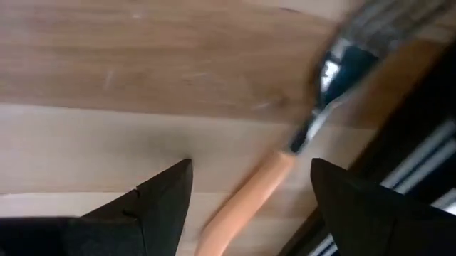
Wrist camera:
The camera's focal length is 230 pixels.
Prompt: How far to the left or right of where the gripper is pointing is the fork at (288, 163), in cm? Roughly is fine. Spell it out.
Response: right two centimetres

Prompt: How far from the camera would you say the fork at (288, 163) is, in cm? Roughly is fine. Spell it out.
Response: twelve centimetres

